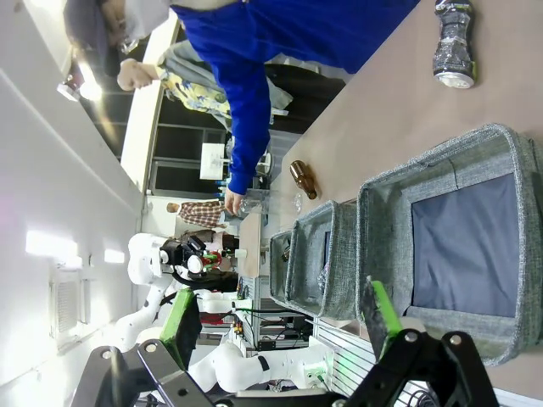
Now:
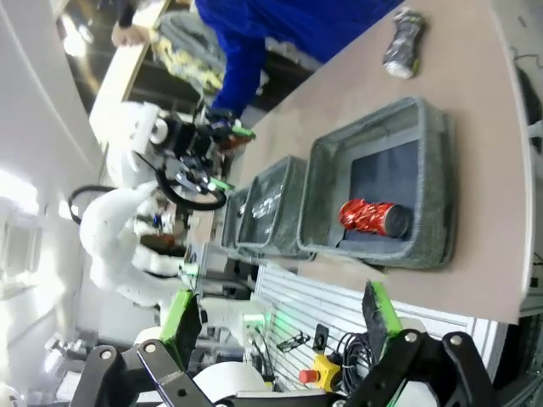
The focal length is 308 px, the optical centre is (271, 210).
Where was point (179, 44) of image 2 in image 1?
[189, 77]
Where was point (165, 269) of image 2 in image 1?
[218, 308]
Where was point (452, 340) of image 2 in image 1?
on the gripper
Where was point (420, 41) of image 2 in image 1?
[473, 35]
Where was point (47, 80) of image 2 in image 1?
[68, 134]
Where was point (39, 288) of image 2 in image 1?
[94, 338]
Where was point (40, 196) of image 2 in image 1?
[82, 248]
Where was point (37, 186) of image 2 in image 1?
[78, 240]
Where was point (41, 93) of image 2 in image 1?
[64, 147]
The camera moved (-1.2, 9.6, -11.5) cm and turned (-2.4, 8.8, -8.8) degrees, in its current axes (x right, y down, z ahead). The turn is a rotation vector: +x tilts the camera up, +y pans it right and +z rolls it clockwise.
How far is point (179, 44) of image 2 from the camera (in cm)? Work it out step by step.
Match in image 1: (189, 77)
Lens distortion: too large to triangulate
Estimated depth: about 135.1 cm
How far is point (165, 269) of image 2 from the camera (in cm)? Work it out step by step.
Match in image 1: (218, 308)
Lens distortion: too large to triangulate
Estimated depth: about 268.9 cm
